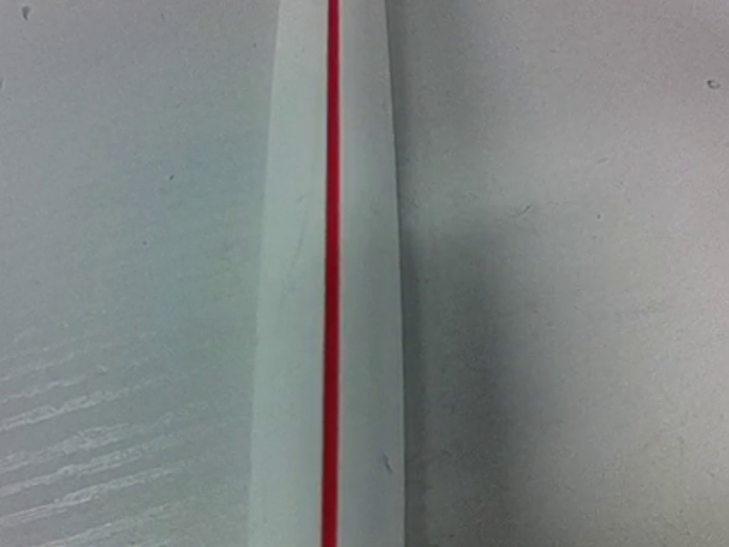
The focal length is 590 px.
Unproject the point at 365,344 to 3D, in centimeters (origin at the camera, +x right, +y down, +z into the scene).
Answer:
(0.0, 1.3, 10.8)

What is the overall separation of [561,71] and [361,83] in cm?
6.1

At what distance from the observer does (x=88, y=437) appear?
103 millimetres

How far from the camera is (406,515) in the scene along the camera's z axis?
10.2 cm

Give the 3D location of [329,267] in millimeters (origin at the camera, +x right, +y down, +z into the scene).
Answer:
(-7, -1, 113)

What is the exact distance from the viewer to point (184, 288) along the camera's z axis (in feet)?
0.386

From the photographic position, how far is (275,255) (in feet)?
0.379

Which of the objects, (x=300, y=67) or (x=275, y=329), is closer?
(x=275, y=329)

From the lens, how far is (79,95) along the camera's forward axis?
137mm

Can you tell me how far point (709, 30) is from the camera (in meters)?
0.175

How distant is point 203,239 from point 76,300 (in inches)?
1.19

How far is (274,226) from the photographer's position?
11.9 cm

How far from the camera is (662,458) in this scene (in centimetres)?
11.2

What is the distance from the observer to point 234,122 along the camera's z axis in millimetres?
135

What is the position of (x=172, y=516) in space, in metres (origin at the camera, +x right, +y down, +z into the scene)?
(-0.035, 0.045, 0.099)

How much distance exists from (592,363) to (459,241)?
0.126 ft

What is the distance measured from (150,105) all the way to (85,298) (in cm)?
5.2

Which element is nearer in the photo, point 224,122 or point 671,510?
point 671,510

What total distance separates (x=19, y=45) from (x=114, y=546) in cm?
13.8

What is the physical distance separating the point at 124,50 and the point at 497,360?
0.123m

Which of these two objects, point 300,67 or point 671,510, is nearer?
point 671,510
